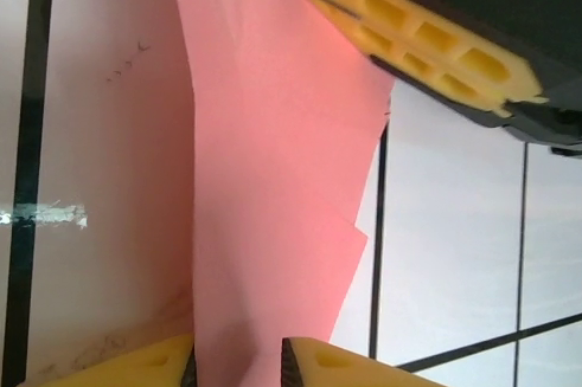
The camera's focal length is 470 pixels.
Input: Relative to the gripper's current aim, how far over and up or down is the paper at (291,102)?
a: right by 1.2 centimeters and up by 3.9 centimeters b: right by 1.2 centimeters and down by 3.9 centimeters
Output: a
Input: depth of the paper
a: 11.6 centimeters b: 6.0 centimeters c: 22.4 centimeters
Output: a
